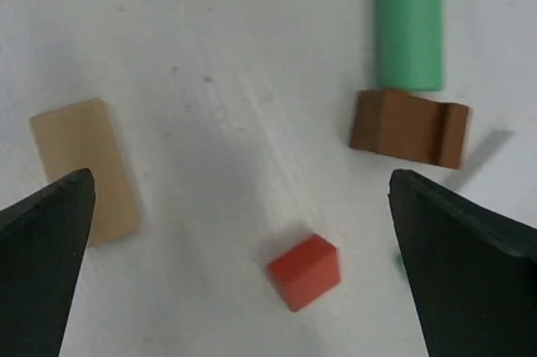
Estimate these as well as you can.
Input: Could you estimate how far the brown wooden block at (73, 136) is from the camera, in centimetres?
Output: around 20.0 centimetres
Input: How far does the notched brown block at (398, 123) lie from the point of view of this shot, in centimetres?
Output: around 22.2 centimetres
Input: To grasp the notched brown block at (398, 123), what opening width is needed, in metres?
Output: around 0.028 metres
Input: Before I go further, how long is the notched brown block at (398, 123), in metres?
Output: around 0.051 metres
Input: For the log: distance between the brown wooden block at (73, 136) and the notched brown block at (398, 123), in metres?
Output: around 0.140 metres
